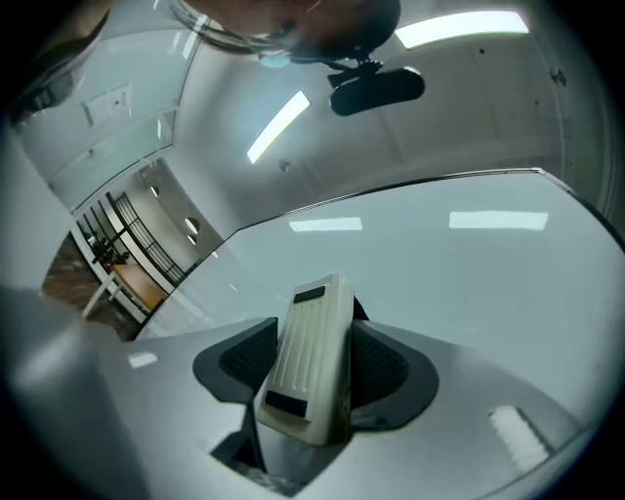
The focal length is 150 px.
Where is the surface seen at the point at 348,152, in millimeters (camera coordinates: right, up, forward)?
(510, 1436, 1978)

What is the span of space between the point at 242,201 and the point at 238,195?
12.7 centimetres

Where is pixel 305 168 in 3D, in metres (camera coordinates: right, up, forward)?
(-0.149, 1.276, 2.203)

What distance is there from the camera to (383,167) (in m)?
1.943

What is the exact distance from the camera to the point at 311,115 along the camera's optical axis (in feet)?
5.623

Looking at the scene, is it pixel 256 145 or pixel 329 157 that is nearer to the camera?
pixel 256 145

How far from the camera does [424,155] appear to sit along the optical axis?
1.540 meters

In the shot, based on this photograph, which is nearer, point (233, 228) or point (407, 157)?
point (407, 157)

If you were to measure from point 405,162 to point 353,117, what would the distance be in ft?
3.168

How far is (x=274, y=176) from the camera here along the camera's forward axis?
7.195 feet

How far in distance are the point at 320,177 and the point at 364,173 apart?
0.734m

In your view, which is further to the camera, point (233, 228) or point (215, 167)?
point (233, 228)

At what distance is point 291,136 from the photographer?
1.914 m

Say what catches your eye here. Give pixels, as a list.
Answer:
- whiteboard (469,283)
- cream ribbed eraser (308,356)

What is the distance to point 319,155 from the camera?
84.38 inches

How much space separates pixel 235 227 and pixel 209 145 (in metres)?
1.564

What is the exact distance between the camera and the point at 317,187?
2511 mm

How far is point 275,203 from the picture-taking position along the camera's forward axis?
2535mm
